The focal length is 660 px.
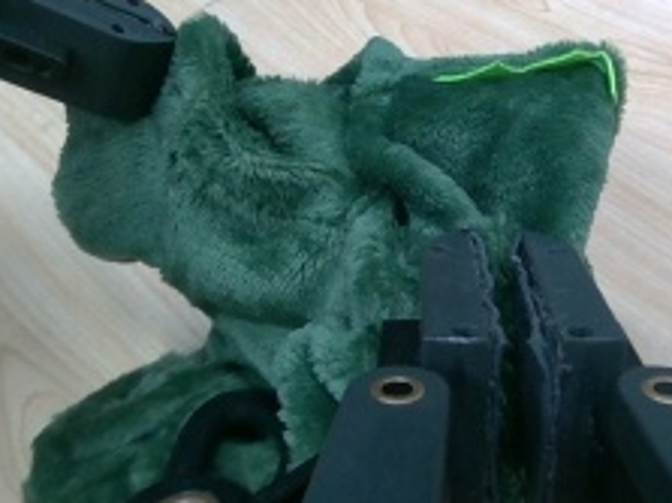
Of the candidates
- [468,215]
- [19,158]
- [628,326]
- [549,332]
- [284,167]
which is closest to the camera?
[549,332]

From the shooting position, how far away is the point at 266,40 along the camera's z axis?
35.6 centimetres

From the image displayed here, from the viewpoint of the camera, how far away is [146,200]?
0.167 m

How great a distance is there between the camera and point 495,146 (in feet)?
0.415

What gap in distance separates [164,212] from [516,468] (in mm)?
108

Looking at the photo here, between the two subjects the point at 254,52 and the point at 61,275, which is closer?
the point at 61,275

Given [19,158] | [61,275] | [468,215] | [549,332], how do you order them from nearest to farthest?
1. [549,332]
2. [468,215]
3. [61,275]
4. [19,158]

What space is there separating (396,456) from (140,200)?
4.87 inches

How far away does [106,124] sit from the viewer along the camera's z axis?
0.171 meters

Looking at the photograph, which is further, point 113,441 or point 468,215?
point 113,441

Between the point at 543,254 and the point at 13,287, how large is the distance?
0.836 feet

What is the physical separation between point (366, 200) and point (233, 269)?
0.117 ft

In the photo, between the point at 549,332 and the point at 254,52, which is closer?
the point at 549,332

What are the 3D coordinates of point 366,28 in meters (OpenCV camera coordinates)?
(0.016, -0.116, 0.341)

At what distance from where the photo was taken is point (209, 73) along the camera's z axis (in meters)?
0.160

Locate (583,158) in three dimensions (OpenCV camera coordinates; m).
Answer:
(0.046, -0.017, 0.116)

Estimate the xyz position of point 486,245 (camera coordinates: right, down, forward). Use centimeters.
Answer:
(2.5, -0.1, 10.5)

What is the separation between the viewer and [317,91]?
16.6cm

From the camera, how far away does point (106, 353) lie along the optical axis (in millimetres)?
257

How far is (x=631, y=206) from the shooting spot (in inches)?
9.17

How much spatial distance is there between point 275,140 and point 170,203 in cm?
2.9

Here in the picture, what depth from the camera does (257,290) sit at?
146 millimetres

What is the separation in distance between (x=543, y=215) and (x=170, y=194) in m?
0.089
